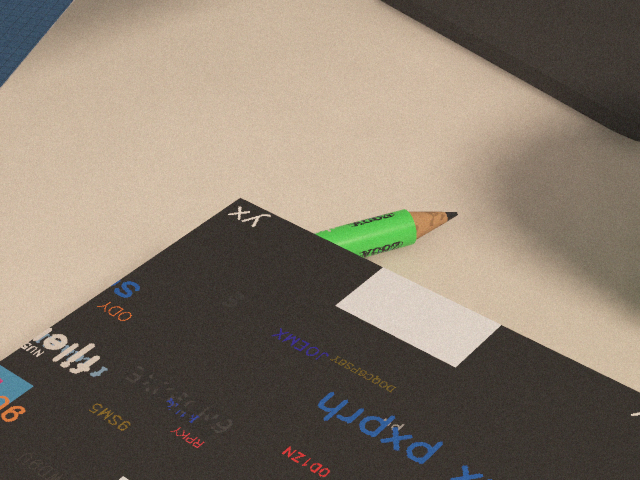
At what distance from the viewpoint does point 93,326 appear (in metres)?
0.315

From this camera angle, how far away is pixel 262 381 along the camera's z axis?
30.2 centimetres

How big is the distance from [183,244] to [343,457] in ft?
0.253

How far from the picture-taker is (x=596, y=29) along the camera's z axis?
476 millimetres

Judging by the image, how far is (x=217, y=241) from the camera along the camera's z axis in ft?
1.117

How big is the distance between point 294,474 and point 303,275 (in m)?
0.062

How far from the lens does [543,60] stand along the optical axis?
0.459 meters

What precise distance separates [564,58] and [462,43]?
0.124 feet

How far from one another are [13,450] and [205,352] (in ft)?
0.152

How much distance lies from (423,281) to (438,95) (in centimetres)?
9.5

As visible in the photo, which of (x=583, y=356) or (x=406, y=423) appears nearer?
(x=406, y=423)

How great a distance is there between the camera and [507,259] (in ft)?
1.289

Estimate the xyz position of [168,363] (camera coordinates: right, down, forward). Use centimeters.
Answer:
(-3.2, 2.6, 30.6)

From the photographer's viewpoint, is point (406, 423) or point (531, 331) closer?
point (406, 423)

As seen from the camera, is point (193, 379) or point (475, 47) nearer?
point (193, 379)

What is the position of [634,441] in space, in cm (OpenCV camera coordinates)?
(6.3, 4.0, 29.0)

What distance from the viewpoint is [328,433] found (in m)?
0.290

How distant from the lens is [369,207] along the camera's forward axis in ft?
1.348

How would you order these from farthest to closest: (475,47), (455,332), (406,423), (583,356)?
(475,47)
(583,356)
(455,332)
(406,423)

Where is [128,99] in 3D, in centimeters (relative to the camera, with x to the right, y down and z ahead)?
(-6.0, -4.4, 45.5)

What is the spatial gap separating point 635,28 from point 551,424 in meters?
0.219

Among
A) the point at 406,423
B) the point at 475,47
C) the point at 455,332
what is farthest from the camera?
the point at 475,47

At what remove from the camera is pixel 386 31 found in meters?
0.492
